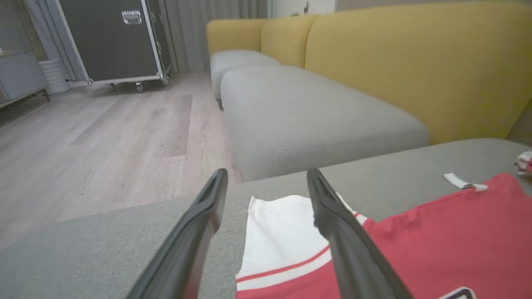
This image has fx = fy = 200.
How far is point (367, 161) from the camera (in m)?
0.41
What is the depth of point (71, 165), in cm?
102.7
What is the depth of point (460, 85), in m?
0.57
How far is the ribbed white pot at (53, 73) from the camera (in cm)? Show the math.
Actual size ≈ 34.2 cm
Edge pixels: (49, 60), (59, 92)
Size in the image = √((59 - 49)² + (92 - 60)²) = 34 px
Depth = focal length × actual size / size in the image = 200 × 34.2 / 34 = 201.2 cm
